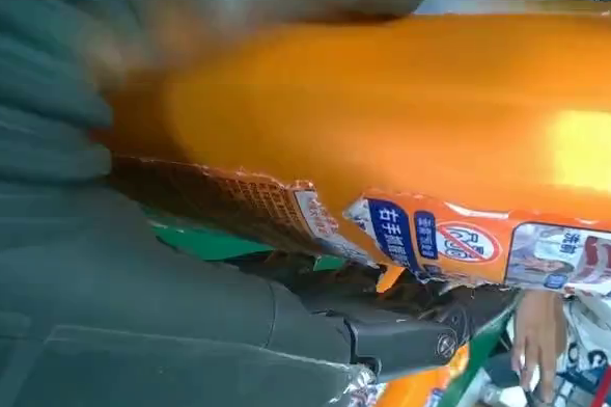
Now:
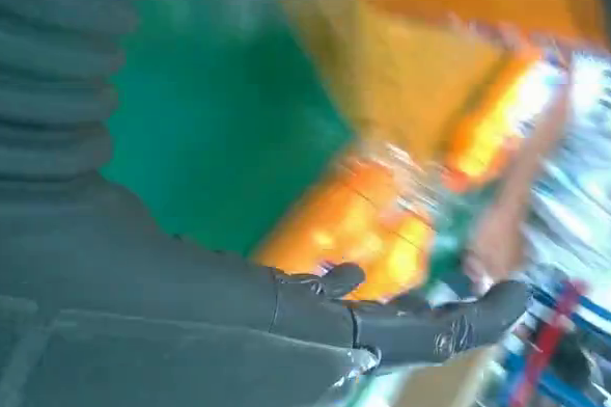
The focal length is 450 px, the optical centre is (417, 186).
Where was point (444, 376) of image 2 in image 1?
out of view
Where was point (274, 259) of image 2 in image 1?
hidden
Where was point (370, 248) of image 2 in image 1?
hidden
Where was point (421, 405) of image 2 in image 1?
out of view
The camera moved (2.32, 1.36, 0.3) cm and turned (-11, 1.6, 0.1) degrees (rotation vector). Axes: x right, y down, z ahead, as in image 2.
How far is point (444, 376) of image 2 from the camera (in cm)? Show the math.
Same point in image 1: out of view, so can't triangulate
Estimated depth: about 88.3 cm
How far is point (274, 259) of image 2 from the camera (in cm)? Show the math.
Same point in image 1: hidden, so can't triangulate
Estimated depth: about 35.7 cm
